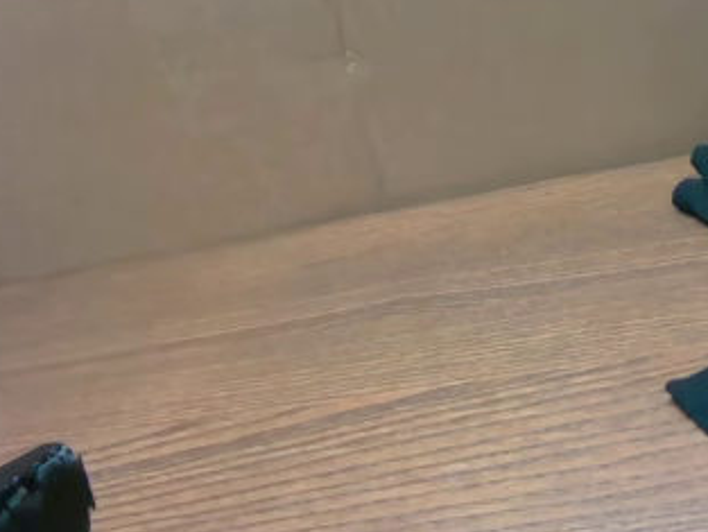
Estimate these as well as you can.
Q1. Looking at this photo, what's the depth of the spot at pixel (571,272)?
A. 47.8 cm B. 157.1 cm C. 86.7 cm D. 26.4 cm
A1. A

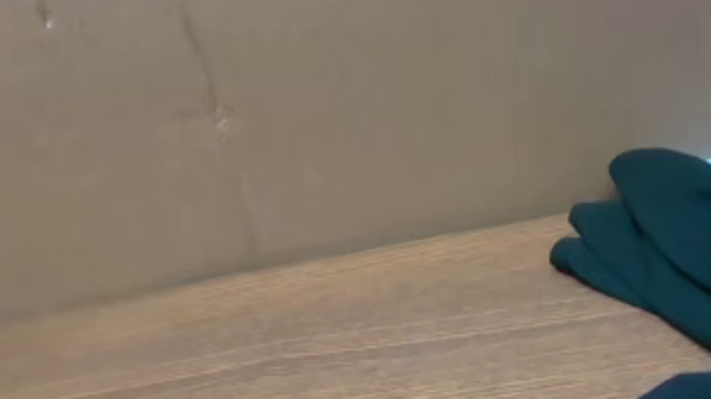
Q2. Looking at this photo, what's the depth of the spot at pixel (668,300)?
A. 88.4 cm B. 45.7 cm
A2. B

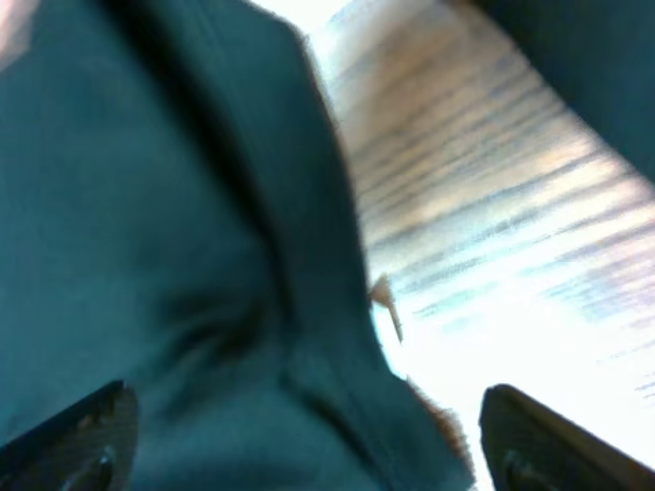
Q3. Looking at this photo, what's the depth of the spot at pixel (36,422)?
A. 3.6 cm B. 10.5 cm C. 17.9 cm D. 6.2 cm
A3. C

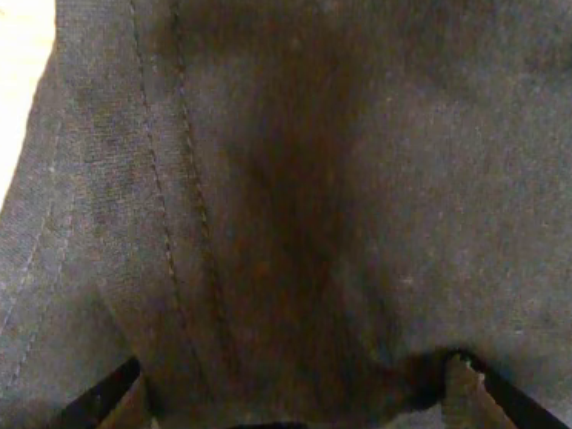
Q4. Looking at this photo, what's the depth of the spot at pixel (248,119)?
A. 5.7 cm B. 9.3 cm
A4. B

